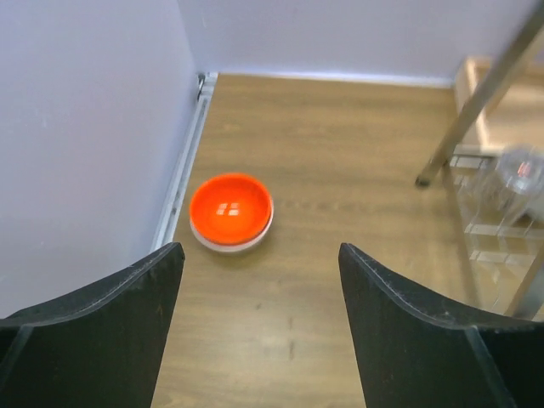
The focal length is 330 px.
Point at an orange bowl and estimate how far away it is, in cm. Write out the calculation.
Pixel: (231, 206)
Edges: (189, 209), (270, 209)
Size in pixels = 270 - 189 = 81 px
Actual size ≈ 11.2 cm
Depth = focal length × actual size / size in pixels = 330 × 11.2 / 81 = 45.6 cm
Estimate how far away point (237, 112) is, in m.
0.66
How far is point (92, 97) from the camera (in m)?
0.38
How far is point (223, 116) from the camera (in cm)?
65.4
